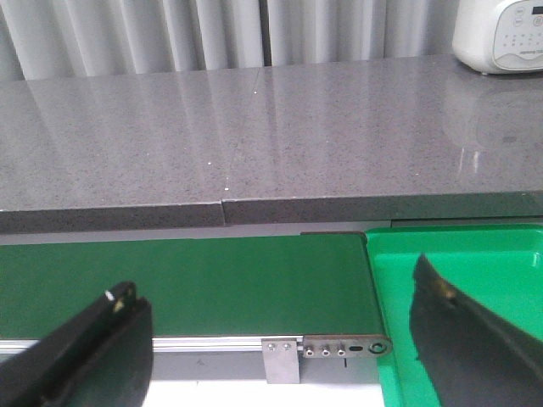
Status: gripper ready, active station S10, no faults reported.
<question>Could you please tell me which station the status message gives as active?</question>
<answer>The active station is S10.</answer>
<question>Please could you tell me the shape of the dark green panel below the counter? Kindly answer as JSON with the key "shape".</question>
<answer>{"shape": "rectangular"}</answer>
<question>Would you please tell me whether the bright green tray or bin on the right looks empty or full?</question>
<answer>It looks empty.</answer>
<question>What depth does the camera see the grey counter at (x=254, y=136) at?</question>
<answer>About 72.5 cm.</answer>
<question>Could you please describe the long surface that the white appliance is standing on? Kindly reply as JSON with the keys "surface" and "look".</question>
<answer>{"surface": "counter", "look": "grey, speckled and shiny"}</answer>
